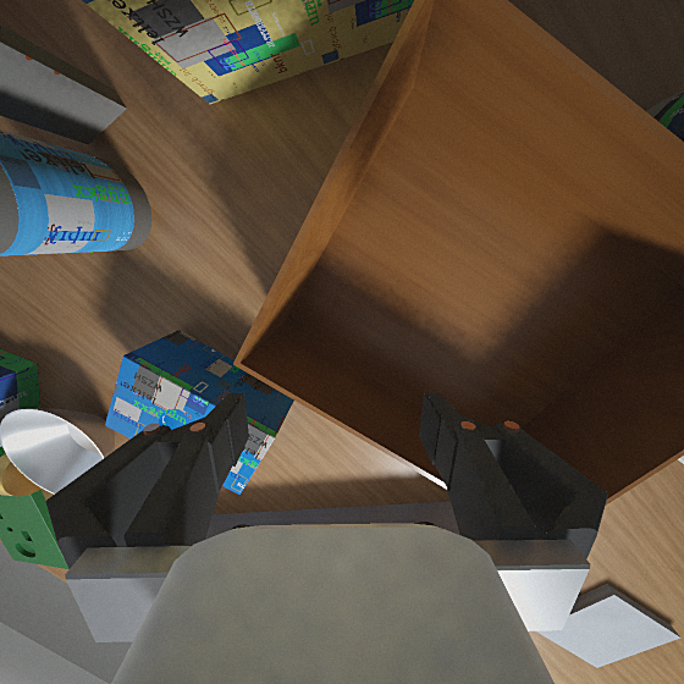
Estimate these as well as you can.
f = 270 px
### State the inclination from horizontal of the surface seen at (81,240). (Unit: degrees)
89

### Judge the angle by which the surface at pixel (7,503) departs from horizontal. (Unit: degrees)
0

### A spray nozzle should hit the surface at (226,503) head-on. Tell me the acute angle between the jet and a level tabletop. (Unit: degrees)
90

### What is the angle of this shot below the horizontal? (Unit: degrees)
68

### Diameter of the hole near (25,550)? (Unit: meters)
0.028

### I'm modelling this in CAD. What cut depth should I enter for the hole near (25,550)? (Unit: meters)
0.005

